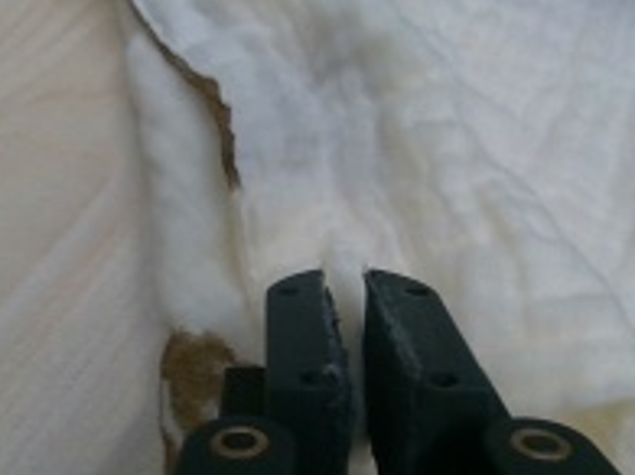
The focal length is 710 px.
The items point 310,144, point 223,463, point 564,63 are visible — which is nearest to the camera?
point 223,463

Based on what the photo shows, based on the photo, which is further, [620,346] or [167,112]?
[167,112]

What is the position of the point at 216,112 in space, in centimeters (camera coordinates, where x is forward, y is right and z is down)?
(13.0, -1.9, -2.3)

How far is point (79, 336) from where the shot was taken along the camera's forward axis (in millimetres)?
123

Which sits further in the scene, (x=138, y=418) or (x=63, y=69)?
(x=63, y=69)

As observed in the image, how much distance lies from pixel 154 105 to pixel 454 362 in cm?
8.3

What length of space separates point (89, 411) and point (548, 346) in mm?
75

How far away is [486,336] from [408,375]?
0.030m

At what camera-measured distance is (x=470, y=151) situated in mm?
126

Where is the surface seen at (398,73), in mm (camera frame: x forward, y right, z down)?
(135, 15, -30)

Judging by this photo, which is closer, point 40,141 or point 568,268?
point 568,268

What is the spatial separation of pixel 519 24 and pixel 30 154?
10.8 centimetres

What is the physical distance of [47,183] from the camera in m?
0.135

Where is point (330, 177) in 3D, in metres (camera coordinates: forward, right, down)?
(0.125, 0.002, -0.010)

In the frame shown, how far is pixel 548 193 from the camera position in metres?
0.142

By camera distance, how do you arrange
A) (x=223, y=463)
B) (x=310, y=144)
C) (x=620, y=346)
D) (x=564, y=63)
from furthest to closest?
(x=564, y=63), (x=310, y=144), (x=620, y=346), (x=223, y=463)

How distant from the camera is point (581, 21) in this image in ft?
0.533

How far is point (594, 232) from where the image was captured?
140mm

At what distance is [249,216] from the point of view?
11.7cm

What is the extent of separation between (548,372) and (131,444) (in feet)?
0.220

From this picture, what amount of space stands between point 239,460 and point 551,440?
0.032 m

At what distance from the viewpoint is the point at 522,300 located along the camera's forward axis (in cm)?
10.7

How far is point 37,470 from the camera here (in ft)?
0.368
